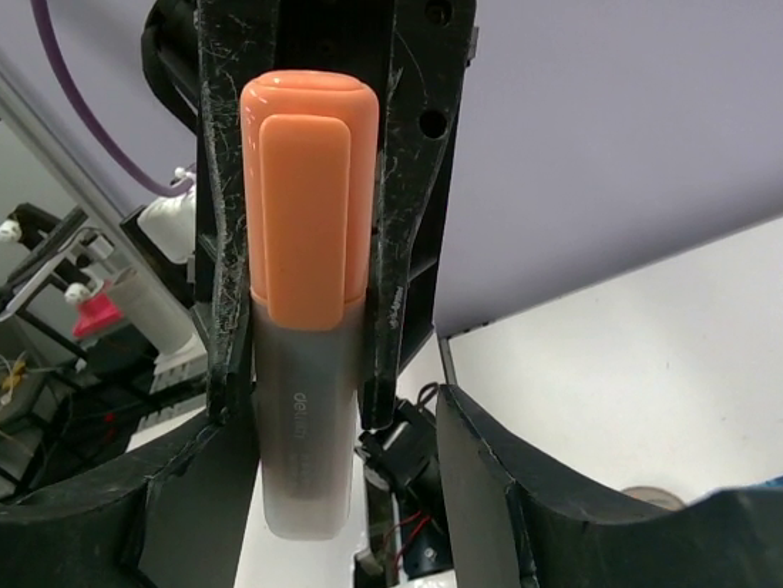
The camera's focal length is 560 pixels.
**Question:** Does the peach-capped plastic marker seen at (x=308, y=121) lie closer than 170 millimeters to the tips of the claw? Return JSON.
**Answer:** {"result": true}

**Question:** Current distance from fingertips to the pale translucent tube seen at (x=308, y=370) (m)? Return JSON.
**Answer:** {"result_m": 0.033}

